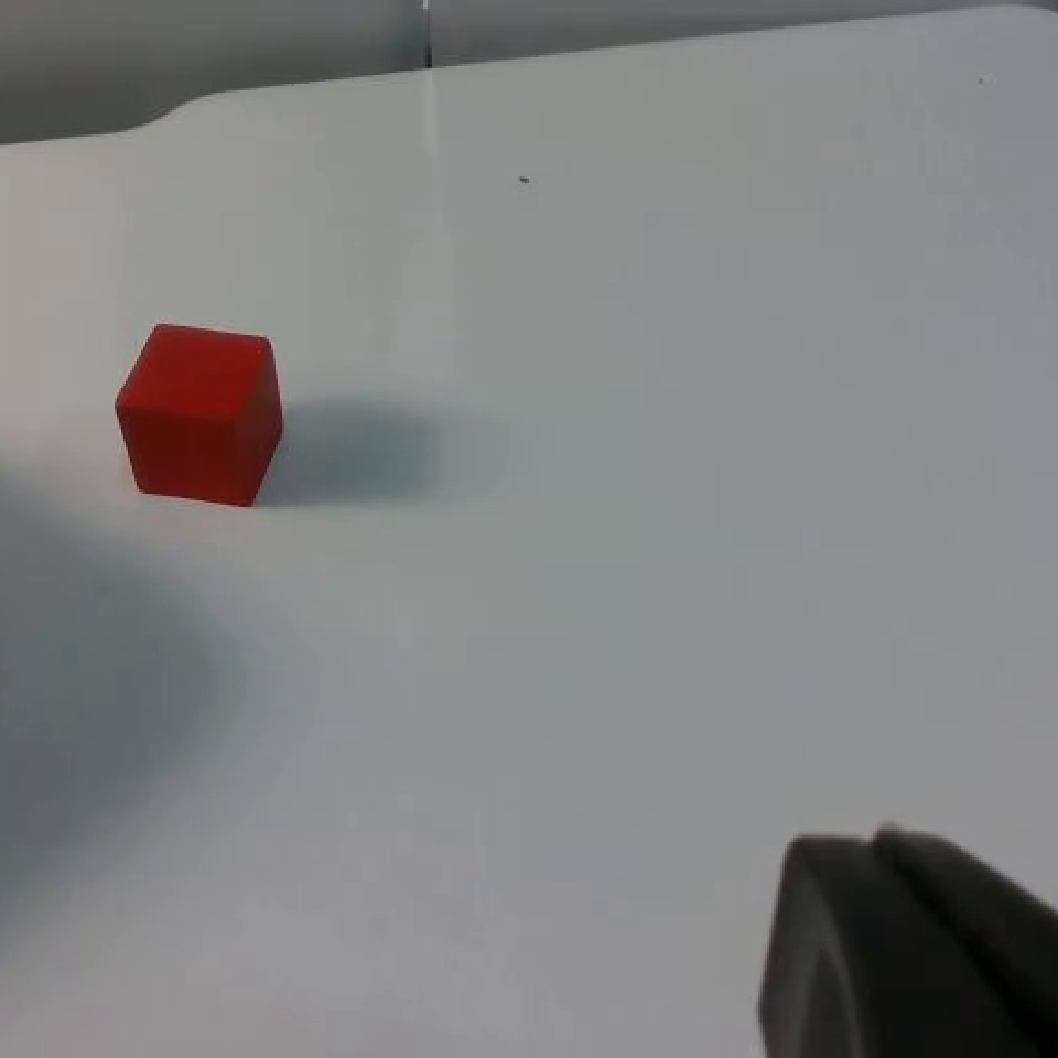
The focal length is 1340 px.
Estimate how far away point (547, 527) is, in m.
0.519
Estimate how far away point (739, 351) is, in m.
0.578
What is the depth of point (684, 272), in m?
0.615
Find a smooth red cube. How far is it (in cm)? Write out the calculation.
Pixel: (197, 402)
Opposite edges: (188, 496), (211, 332)
Size in pixels = sqrt((211 - 188)**2 + (496 - 332)**2) = 166 px
True size ~ 6.5 cm
Distance = focal length * true size / size in pixels = 1340 * 6.5 / 166 = 52.5 cm
